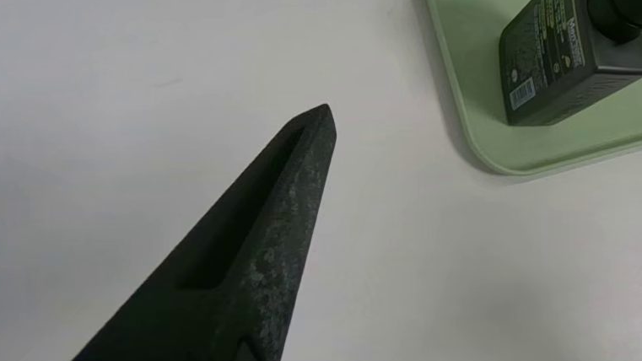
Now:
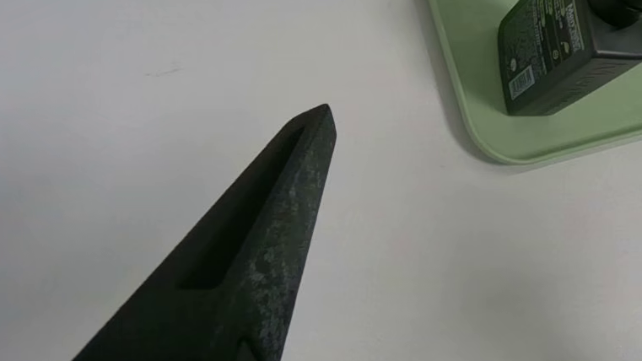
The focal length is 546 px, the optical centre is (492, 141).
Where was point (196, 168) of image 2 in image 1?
[196, 178]
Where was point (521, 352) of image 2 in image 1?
out of view
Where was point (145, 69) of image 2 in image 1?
[145, 79]
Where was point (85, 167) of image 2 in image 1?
[85, 178]
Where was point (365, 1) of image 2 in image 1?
[366, 10]
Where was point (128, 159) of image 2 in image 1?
[128, 170]
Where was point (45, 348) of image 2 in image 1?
[45, 360]
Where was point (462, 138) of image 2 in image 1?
[463, 148]
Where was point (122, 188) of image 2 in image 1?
[122, 199]
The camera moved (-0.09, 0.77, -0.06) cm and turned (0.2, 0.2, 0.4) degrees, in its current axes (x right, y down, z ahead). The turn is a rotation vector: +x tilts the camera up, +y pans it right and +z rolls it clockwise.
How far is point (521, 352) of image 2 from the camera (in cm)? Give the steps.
In image 1: out of view, so can't triangulate
Depth: about 31.1 cm
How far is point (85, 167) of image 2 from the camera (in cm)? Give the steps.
In image 1: (85, 178)
Lens distortion: small
Without the rotation = (85, 178) rotated by (-0.2, -0.2, -0.4) degrees = (82, 183)
Disparity in y = 183 - 167 = 16 px
Pixels from centre = 183 - 141 = 42 px
Depth = (focal length * move down - pixels from centre * move ahead) / disparity = (546 * 0.77 - 42 * (-0.06)) / 16 = (420.42 - (-2.52)) / 16 = 422.94 / 16 = 26.4 cm
